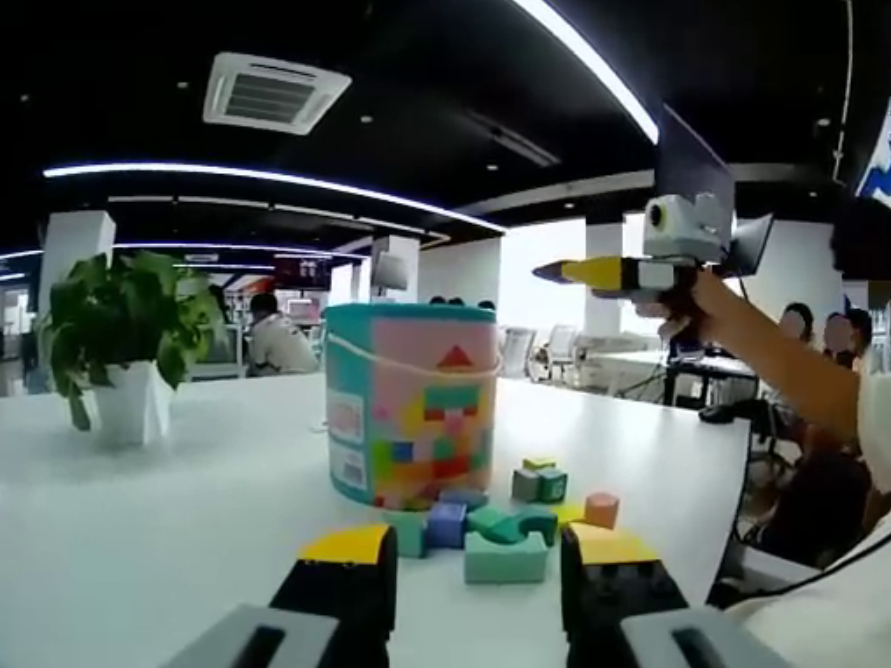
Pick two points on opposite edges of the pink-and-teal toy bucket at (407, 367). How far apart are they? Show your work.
Real size ≈ 17.1 cm
Edges: (327, 406), (493, 406)
Size in the image = 493 - 327 = 166 px
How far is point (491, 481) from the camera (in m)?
0.432
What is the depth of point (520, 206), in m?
4.911
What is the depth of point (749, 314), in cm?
29.0
